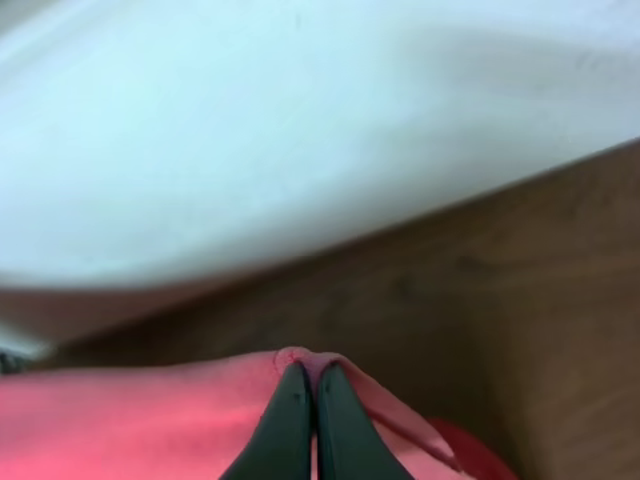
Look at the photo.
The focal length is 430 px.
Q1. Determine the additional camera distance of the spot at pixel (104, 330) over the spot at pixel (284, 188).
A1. 19.3 cm

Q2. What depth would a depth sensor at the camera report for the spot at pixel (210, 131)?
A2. 36.6 cm

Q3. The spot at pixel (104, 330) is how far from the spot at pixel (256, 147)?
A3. 42.0 cm

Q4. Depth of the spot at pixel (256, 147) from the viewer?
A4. 38.9 cm

